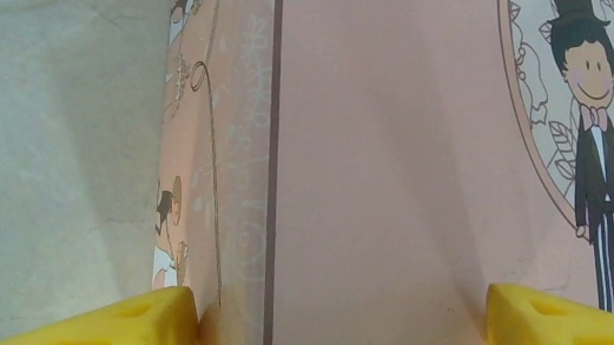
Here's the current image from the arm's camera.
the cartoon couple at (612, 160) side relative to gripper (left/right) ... right
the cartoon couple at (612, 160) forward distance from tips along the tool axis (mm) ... 51
